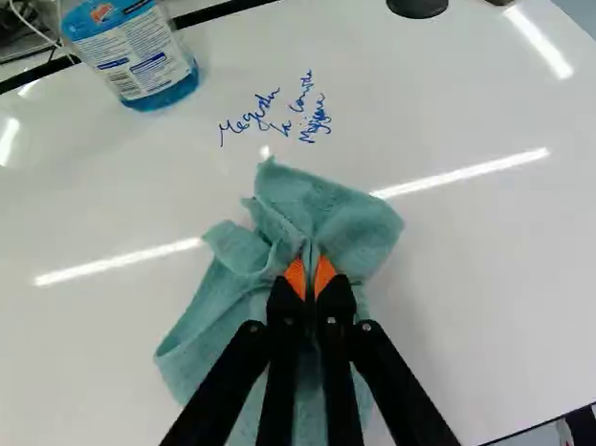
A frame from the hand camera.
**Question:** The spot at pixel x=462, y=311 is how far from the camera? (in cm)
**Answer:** 18.4cm.

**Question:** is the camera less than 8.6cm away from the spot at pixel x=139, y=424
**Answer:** No.

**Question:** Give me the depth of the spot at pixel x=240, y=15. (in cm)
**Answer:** 37.8cm.

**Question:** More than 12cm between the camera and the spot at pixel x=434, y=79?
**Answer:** Yes.

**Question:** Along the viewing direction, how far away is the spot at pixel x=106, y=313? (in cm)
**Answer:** 22.6cm.

